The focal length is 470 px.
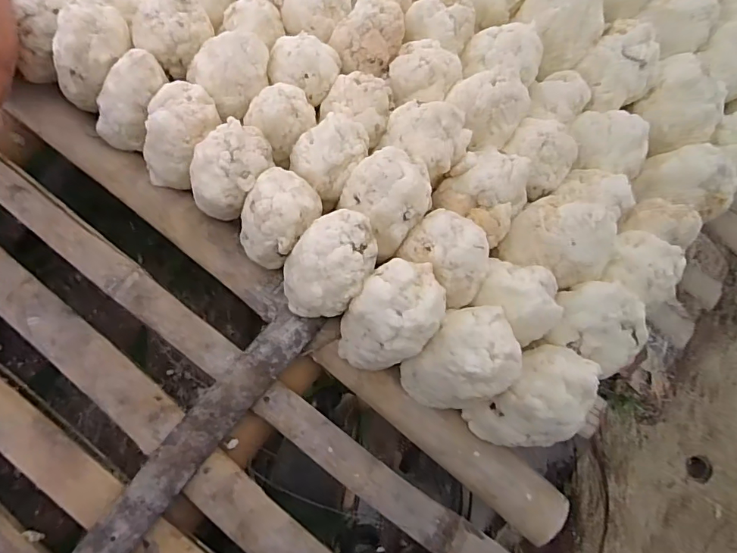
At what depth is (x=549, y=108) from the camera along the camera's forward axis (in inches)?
16.74

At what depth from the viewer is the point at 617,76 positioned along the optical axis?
424mm

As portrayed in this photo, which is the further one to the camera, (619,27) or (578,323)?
(619,27)

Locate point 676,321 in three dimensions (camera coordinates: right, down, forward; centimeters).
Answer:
(28.9, 4.2, 46.1)

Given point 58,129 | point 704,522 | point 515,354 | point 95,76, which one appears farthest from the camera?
point 704,522

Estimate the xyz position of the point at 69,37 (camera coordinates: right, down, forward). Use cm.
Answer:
(-25.6, -20.5, 38.5)

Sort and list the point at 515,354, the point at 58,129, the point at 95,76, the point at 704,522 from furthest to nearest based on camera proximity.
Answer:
1. the point at 704,522
2. the point at 58,129
3. the point at 95,76
4. the point at 515,354

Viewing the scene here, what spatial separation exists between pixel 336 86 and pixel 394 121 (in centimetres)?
6.2

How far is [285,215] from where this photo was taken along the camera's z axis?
0.356m

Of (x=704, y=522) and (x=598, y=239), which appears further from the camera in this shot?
(x=704, y=522)

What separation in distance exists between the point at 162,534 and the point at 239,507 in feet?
0.217

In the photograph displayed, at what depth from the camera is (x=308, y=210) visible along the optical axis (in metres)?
0.369

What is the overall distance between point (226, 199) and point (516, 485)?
325 millimetres

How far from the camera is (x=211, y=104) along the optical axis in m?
0.391

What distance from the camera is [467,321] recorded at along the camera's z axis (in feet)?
1.115

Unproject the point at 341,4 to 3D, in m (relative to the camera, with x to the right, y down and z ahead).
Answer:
(-0.026, -0.250, 0.429)

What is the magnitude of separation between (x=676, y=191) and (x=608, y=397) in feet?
2.963

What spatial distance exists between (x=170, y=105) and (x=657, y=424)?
4.202 ft

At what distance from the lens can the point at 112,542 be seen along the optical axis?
34.2cm

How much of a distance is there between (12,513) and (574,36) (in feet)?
2.002

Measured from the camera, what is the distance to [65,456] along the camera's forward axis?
362mm

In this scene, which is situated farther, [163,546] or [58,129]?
[58,129]

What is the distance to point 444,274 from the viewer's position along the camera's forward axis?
35.0 centimetres
